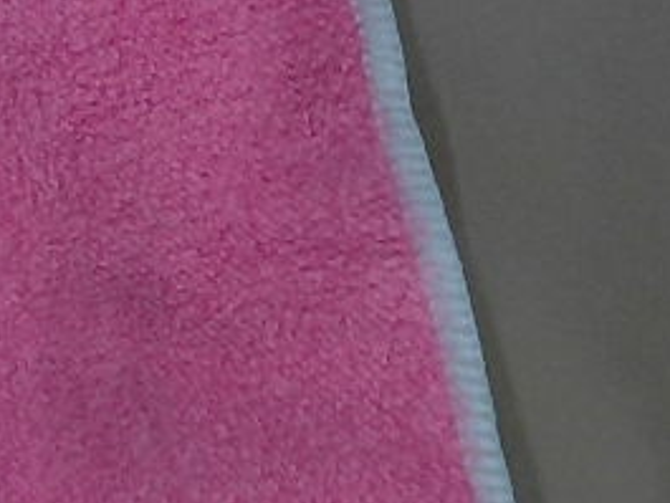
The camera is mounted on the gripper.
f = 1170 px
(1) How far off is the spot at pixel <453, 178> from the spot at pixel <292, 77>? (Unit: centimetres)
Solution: 3.3
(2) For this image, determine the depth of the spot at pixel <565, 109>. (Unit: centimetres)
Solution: 18.0
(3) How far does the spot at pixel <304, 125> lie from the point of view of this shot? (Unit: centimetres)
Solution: 19.6
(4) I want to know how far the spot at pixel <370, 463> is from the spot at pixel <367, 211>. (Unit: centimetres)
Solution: 4.2
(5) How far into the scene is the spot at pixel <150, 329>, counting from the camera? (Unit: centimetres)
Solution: 21.2
